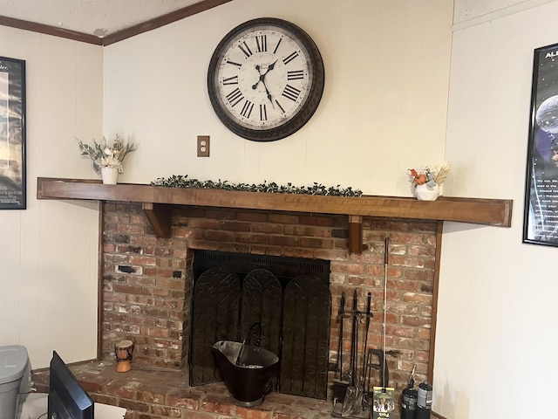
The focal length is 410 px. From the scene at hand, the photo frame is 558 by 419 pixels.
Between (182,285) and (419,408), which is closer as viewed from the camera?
(419,408)

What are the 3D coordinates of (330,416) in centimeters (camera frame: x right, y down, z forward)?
(28, 111, 221)

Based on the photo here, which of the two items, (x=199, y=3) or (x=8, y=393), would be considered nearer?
(x=8, y=393)

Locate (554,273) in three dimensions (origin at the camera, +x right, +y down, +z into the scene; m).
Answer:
(1.15, 0.27, 1.71)

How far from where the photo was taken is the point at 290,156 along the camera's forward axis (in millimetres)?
2334

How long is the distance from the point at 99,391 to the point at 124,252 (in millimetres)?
837

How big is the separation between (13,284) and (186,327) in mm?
1050

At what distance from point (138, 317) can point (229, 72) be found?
1657 mm

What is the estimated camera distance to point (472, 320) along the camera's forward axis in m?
2.02

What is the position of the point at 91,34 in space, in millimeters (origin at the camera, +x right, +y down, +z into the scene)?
(-1169, -1093, 2568)

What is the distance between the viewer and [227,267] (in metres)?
2.60

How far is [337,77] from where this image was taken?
2.24 metres

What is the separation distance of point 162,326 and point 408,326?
152 centimetres

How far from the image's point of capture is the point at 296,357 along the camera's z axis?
2.41 meters

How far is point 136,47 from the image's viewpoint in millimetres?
2570

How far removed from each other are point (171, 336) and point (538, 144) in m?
2.29

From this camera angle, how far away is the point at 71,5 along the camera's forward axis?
2.27 meters

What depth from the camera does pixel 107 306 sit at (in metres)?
2.73

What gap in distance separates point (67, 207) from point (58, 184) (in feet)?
0.65

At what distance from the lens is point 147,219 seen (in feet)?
8.23

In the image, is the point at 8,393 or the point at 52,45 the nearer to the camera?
the point at 8,393
